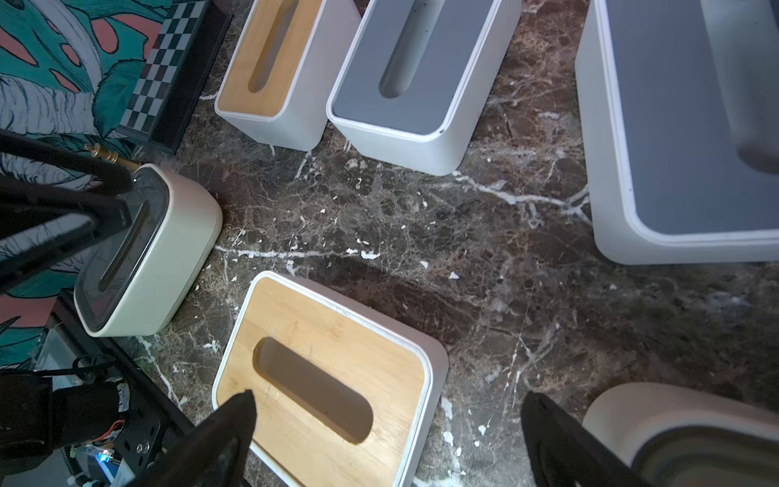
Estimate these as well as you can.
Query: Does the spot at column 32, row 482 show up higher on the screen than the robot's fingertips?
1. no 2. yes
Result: 1
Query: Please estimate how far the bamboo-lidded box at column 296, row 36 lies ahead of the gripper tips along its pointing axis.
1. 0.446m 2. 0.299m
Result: 2
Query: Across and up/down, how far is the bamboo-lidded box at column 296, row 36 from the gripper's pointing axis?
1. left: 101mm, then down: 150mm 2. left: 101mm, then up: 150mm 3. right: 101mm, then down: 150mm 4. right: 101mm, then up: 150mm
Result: 2
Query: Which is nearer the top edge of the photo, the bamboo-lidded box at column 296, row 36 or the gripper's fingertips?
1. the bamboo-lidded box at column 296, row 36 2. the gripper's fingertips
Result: 1
